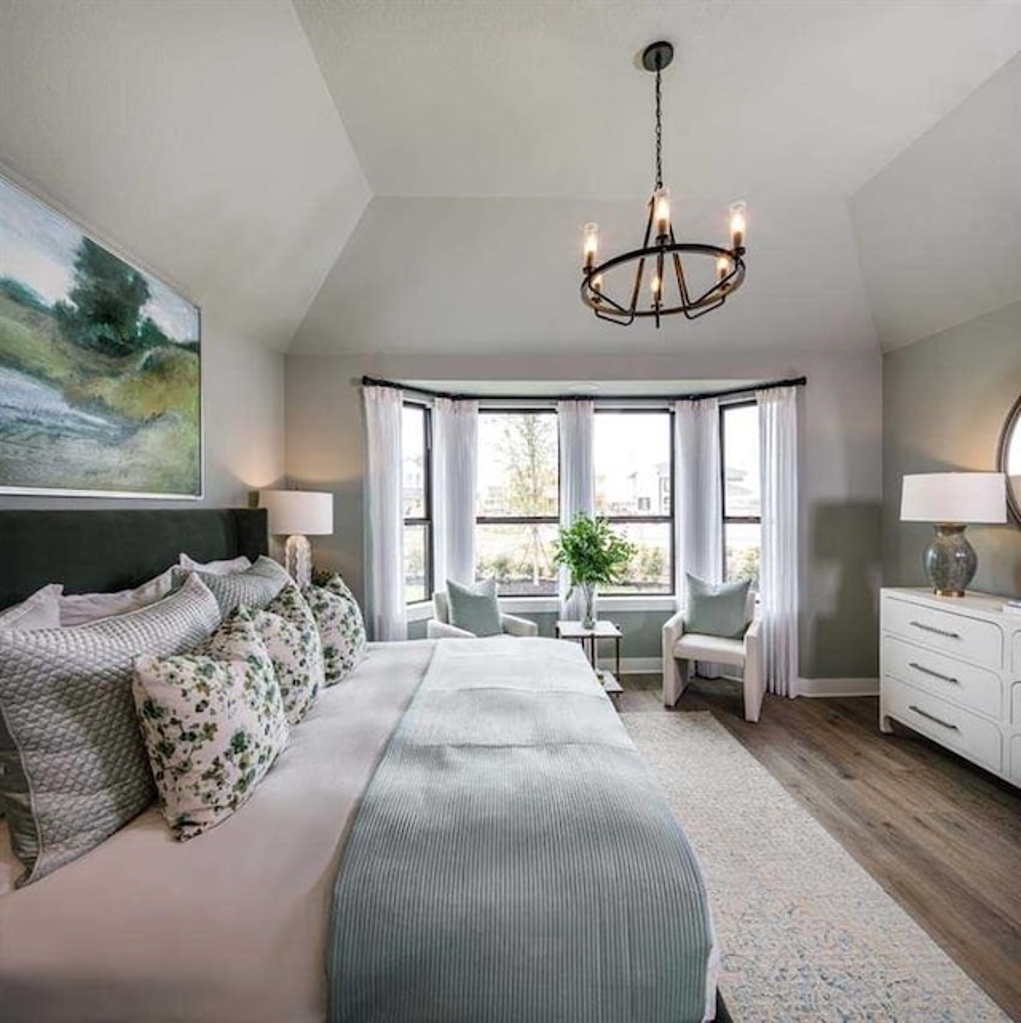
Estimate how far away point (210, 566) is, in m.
2.591
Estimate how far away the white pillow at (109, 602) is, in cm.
179.2
